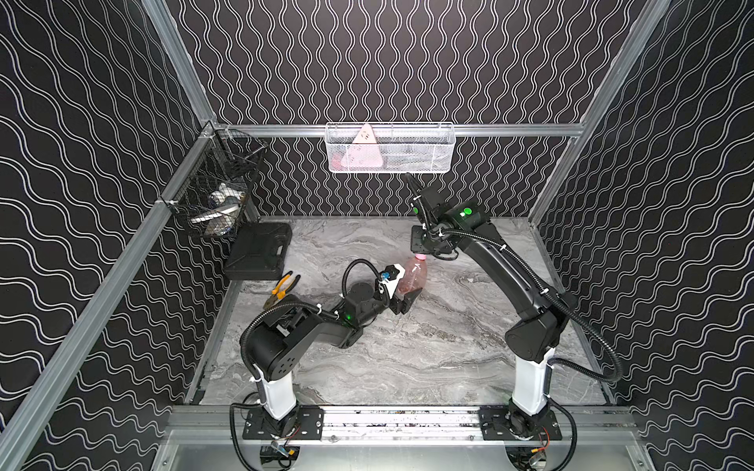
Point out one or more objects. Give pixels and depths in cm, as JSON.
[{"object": "aluminium frame post", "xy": [161, 17], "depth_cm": 70.9}, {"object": "pink triangular card", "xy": [364, 152], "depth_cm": 89.9}, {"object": "aluminium base rail", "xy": [189, 425], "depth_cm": 77.3}, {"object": "white items in mesh basket", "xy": [220, 218], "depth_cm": 75.2}, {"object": "black plastic tool case", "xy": [257, 250], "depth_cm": 105.8}, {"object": "black wire mesh basket", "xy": [210, 200], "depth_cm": 86.0}]
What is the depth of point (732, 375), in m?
0.537
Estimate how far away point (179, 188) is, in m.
0.753
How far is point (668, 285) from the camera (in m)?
0.667
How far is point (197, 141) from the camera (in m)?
0.884
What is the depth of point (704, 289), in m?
0.586
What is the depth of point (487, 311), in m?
0.967
